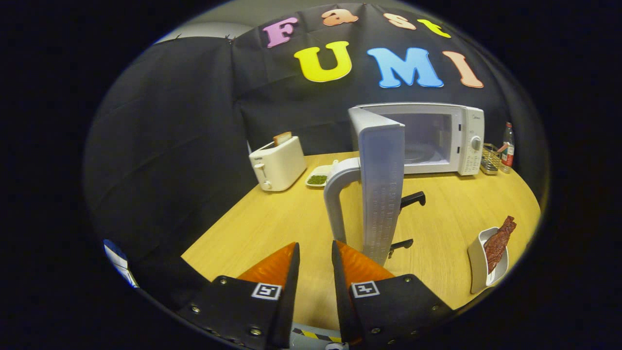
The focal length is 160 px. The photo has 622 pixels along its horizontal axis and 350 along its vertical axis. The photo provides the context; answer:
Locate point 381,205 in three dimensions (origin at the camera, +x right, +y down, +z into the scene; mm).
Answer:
(47, 20, 105)

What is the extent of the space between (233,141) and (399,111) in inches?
33.64

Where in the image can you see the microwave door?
[384,195]

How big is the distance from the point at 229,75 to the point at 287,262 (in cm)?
111.2

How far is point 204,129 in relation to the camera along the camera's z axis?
2.083ft

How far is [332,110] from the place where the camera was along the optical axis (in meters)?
0.741

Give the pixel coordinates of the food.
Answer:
(498,242)

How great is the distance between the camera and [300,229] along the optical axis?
36.4 centimetres

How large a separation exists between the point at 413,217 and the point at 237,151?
931mm

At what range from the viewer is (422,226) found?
26.9 cm

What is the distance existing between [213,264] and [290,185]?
0.399 m

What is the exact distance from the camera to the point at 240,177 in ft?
2.925

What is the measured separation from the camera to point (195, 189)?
62.6cm

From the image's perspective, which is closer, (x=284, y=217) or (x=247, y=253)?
(x=247, y=253)

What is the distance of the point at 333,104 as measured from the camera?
0.726 metres

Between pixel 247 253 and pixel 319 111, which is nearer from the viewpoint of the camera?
pixel 247 253

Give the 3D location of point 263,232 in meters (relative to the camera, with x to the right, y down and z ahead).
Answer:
(-0.132, 0.148, 0.371)

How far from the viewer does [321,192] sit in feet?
1.658

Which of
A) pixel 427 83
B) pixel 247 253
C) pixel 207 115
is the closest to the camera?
pixel 247 253
